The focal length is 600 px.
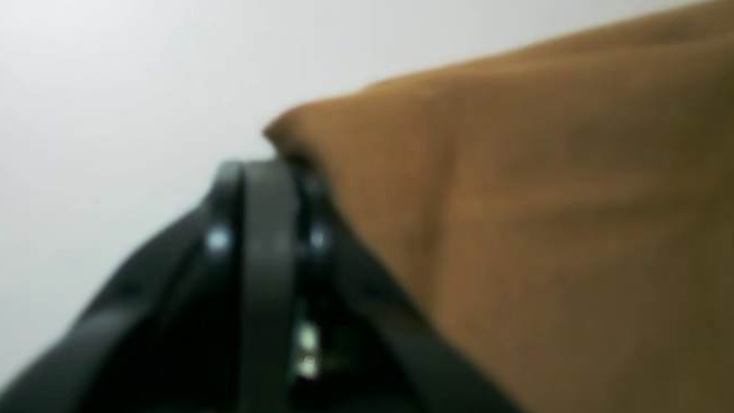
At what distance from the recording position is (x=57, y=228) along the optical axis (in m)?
0.09

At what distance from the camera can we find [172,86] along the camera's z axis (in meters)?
0.10

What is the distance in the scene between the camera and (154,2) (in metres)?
0.10

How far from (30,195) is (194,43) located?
0.121 ft

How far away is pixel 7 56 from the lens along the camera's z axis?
0.09m

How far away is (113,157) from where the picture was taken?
0.309ft

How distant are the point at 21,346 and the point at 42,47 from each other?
1.92 inches

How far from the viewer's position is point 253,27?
3.99 inches

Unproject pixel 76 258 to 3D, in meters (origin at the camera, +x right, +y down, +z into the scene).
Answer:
(-0.048, 0.008, 0.092)

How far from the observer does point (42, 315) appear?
90mm

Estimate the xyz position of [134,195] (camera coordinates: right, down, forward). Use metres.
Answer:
(-0.038, -0.002, 0.096)

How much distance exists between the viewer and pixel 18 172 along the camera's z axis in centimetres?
8.9

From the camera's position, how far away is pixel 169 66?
97 millimetres

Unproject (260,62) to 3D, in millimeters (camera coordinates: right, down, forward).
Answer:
(-18, -24, 102)

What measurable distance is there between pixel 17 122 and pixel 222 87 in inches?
1.33
